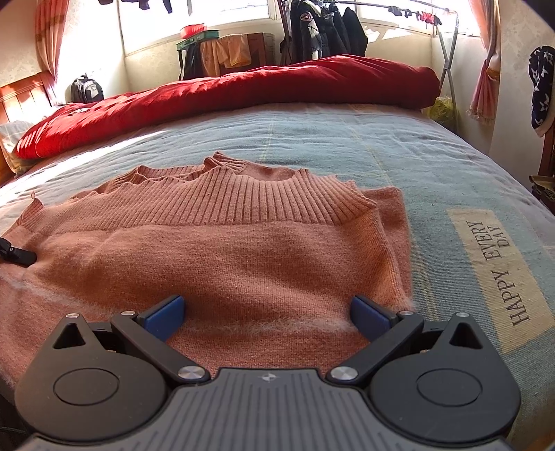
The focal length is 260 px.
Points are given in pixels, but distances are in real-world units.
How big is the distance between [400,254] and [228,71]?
184.6 cm

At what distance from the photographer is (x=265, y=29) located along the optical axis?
1732 millimetres

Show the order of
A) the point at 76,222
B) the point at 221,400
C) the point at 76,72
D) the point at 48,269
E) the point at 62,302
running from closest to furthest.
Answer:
the point at 221,400, the point at 62,302, the point at 48,269, the point at 76,222, the point at 76,72

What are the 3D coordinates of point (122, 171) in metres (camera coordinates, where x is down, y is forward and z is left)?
(-0.119, 0.390, 0.256)

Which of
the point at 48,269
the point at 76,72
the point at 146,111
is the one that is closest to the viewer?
the point at 48,269

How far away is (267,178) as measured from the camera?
284 millimetres

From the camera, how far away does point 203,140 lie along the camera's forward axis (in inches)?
17.93

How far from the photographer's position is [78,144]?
0.72m

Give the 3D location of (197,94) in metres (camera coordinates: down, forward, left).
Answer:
(-0.424, 0.652, 0.211)

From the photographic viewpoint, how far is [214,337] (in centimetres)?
13.0

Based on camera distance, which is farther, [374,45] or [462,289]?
[374,45]

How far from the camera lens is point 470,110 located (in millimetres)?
1250

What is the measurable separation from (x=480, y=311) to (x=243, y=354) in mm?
164

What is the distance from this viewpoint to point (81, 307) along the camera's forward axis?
0.468ft

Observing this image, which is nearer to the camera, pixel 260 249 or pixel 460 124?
pixel 260 249

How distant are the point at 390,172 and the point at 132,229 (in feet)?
0.96

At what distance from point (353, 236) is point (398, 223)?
48 mm

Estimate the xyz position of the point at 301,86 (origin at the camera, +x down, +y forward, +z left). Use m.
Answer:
(-0.431, 0.639, -0.091)

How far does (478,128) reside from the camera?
4.211ft

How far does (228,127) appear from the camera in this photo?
19.98 inches

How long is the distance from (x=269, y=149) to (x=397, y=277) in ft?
0.91

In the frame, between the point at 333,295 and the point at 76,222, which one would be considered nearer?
the point at 333,295

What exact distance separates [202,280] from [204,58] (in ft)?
6.30
